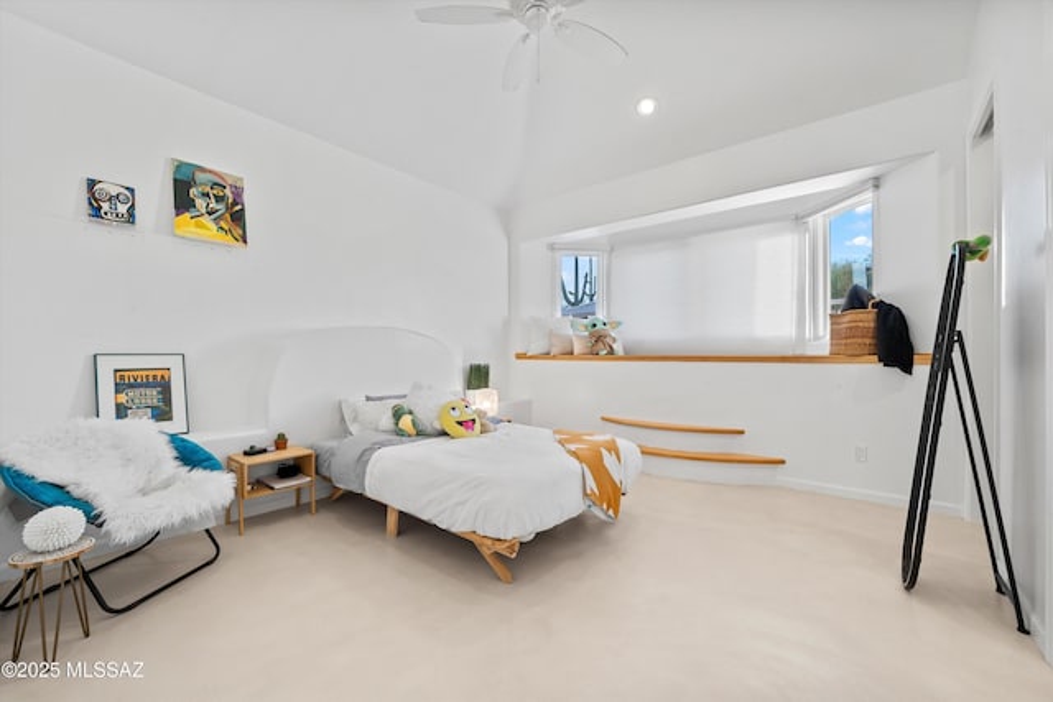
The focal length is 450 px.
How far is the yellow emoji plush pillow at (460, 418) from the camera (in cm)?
313.9
